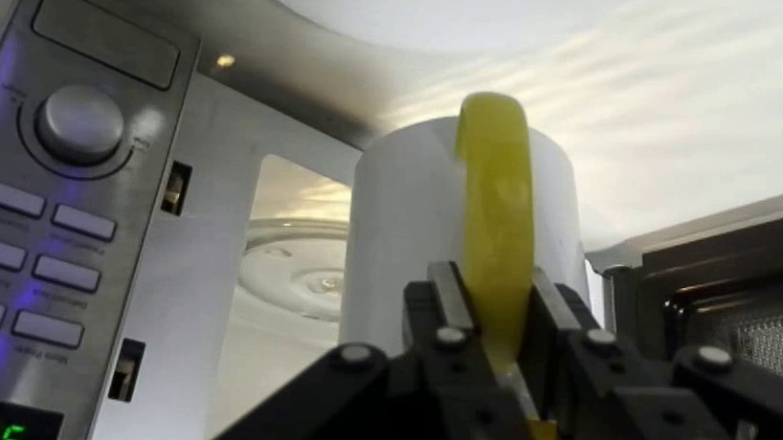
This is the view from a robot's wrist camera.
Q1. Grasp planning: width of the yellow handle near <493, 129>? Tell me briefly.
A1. Looks like 0.6 inches.

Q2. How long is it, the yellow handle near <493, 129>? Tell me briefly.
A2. I make the yellow handle near <493, 129> about 2.9 inches.

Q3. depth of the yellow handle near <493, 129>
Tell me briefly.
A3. Roughly 6.7 inches.

